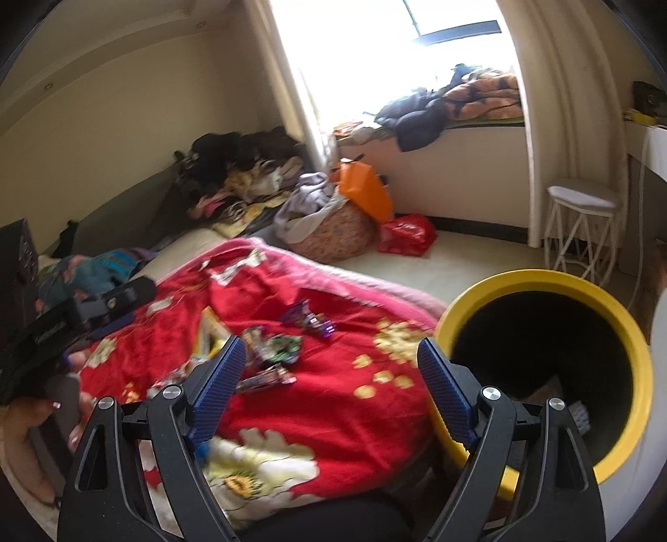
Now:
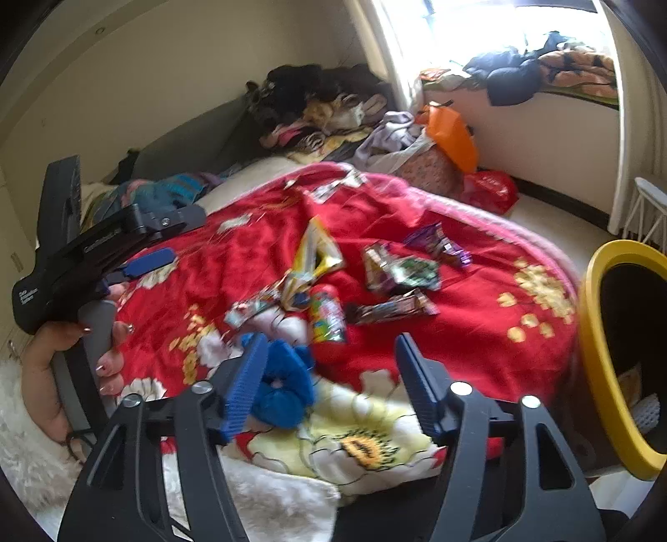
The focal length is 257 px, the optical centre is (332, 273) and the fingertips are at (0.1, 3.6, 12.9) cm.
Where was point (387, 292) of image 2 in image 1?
[257, 367]
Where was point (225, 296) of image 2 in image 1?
[150, 375]
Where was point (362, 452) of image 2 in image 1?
[237, 486]
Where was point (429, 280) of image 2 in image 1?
[291, 354]
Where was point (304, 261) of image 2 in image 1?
[201, 345]
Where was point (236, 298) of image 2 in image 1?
[157, 377]
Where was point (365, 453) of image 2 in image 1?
[239, 487]
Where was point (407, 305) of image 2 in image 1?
[269, 377]
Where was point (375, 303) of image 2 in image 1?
[247, 377]
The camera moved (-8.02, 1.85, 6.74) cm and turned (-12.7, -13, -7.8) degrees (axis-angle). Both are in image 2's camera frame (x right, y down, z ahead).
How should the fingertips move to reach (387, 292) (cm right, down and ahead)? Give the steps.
In image 1: (257, 367)
Lens distortion: too large to triangulate
Depth ≈ 23.1 cm
Right of the camera = (x − centre x) × depth / focal length = (387 − 332) × 23.1 / 257 = 4.9 cm
Down from the camera = (y − centre y) × depth / focal length = (292 − 273) × 23.1 / 257 = 1.7 cm
Offset = (right, down, depth) − fingertips = (4.9, 1.7, 23.1) − (0.1, 3.6, 12.9) = (4.8, -1.9, 10.2) cm
Between the fingers? no
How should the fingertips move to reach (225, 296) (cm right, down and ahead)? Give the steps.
In image 1: (150, 375)
Lens distortion: too large to triangulate
Depth ≈ 31.4 cm
Right of the camera ≈ -14.1 cm
Down from the camera ≈ 3.0 cm
Offset = (right, down, depth) − fingertips = (-14.1, 3.0, 31.4) − (0.1, 3.6, 12.9) = (-14.2, -0.6, 18.5) cm
Between the fingers? no
